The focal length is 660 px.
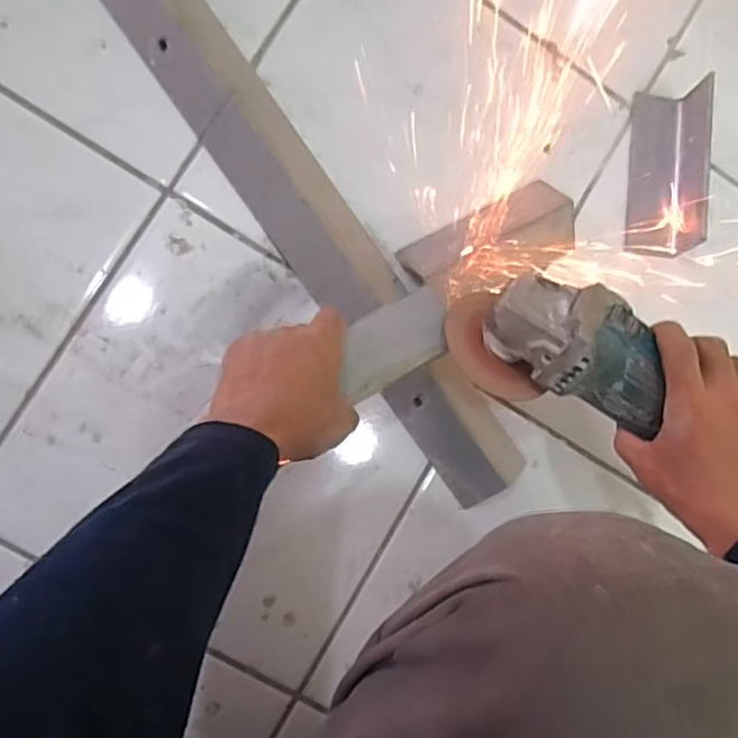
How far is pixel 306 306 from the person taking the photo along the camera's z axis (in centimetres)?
56.7

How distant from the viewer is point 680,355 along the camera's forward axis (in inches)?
15.84

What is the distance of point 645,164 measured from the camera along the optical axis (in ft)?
2.024

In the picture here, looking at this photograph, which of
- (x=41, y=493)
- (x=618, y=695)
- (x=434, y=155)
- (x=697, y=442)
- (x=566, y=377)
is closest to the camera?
(x=618, y=695)

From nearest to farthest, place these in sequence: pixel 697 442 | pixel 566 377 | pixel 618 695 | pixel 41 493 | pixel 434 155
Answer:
pixel 618 695 < pixel 697 442 < pixel 566 377 < pixel 41 493 < pixel 434 155

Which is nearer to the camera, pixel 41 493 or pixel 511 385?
pixel 511 385

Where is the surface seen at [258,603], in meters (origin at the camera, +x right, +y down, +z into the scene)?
(-0.089, 0.193, 0.532)

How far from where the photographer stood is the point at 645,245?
606 millimetres

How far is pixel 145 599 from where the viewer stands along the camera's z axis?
255mm

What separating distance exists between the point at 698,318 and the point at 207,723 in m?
0.554

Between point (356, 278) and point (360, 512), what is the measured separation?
194mm

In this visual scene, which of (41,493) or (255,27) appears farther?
(255,27)

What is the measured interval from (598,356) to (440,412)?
0.159m

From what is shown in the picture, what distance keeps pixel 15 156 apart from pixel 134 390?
203 mm

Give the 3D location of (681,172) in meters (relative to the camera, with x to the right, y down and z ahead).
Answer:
(0.290, -0.179, 0.612)

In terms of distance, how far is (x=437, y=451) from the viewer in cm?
55.5

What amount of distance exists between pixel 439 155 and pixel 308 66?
0.441 feet

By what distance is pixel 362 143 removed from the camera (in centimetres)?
58.6

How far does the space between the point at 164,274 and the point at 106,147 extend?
0.110 metres

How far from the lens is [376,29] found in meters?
0.608

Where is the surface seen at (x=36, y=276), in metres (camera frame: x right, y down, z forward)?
(-0.257, -0.069, 0.545)

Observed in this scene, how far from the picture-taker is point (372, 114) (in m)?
0.595
